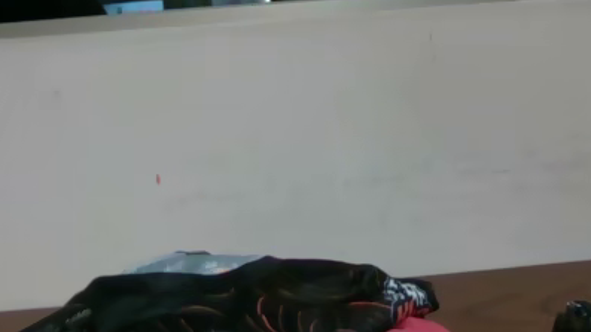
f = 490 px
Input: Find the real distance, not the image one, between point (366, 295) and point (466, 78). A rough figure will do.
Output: About 14 inches, straight-line.
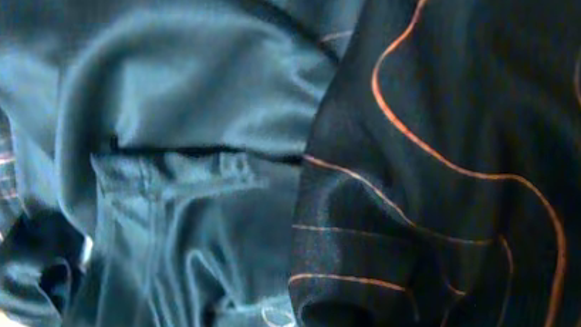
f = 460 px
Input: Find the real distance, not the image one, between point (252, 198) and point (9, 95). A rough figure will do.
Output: About 4 inches, straight-line.
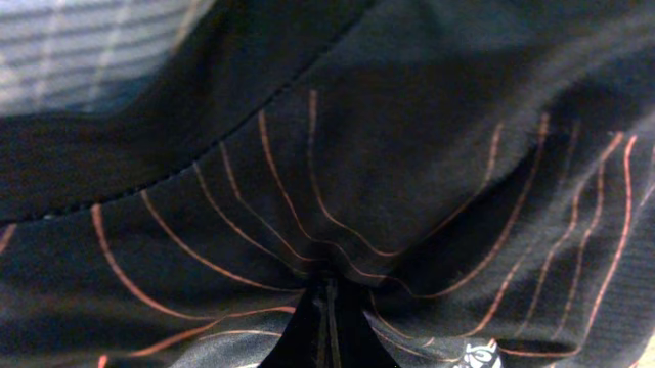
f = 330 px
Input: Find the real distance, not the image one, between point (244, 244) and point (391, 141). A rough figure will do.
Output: About 2 inches, straight-line.
